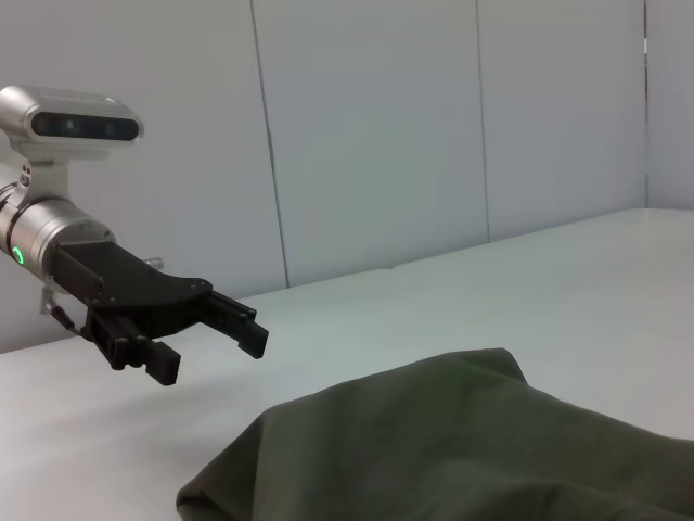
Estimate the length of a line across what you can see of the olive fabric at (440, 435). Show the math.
Physical size ≈ 23.5 cm
Edge pixels: (241, 435), (657, 435)
Size in the image = 657 - 241 = 416 px
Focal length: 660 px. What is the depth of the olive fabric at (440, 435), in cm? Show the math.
Distance = focal length * physical size / size in the image = 660 * 23.5 / 416 = 37.3 cm
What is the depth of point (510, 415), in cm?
37.7
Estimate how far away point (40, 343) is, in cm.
80.8
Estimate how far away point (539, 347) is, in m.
0.606
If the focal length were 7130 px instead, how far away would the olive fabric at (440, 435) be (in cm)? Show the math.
Distance = focal length * physical size / size in the image = 7130 * 23.5 / 416 = 402.8 cm
